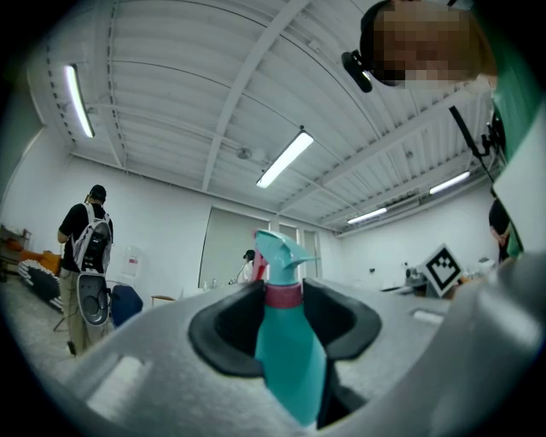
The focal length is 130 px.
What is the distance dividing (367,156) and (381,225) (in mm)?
3360

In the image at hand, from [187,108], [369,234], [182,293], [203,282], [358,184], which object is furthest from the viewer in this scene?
[369,234]

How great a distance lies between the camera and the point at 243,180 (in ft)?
8.231

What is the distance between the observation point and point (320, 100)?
3.765 feet

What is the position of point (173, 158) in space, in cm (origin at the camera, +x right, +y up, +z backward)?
(-187.3, 103.4, -181.7)

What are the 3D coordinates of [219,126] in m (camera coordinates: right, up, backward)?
(-0.689, 1.047, -1.256)

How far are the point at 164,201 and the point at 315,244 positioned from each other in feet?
14.156

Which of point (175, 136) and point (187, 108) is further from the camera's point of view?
point (175, 136)

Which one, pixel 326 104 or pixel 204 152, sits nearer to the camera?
pixel 326 104

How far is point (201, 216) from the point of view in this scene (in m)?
2.479

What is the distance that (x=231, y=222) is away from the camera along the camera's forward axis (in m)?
2.874

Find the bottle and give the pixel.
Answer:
(290, 358)

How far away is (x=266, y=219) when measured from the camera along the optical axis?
3.429 meters

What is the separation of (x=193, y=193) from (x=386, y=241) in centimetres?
575.1

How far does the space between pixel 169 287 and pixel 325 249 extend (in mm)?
4374

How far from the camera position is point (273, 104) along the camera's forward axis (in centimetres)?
121.9

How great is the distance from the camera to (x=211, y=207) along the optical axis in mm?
2662

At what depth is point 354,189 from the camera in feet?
8.855
